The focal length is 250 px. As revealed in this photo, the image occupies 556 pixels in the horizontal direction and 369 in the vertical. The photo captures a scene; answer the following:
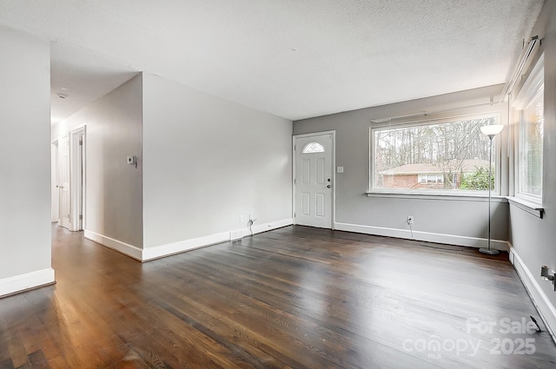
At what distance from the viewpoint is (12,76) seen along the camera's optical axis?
7.72ft

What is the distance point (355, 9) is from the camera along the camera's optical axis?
6.81 feet

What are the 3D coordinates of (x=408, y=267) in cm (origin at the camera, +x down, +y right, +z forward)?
(100, 157, 303)

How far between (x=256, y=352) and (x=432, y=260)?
2.75 metres

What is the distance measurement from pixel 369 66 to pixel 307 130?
8.84 feet

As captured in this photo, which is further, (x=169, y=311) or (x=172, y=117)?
(x=172, y=117)

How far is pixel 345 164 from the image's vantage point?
5.19 m

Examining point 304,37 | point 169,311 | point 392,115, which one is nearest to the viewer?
point 169,311

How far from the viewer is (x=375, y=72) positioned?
3.28 metres

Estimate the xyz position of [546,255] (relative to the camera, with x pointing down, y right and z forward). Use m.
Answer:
(0.55, 2.07, 1.94)

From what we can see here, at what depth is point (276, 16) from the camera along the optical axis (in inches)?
85.1

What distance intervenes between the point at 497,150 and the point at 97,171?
20.5 feet

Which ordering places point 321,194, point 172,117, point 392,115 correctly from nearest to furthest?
1. point 172,117
2. point 392,115
3. point 321,194

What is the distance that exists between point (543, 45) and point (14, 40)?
464 cm

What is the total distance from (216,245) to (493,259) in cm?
390

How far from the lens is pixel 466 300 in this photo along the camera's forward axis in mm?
2197

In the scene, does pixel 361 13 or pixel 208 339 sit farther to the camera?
pixel 361 13

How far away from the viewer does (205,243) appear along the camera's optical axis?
399cm

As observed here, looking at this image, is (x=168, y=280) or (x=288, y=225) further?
(x=288, y=225)

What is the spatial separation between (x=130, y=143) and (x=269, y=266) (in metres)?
2.52

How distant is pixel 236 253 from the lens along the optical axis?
11.9 ft

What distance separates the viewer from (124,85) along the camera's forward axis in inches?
142

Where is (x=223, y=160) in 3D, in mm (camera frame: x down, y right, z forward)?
(-418, -933, 4336)
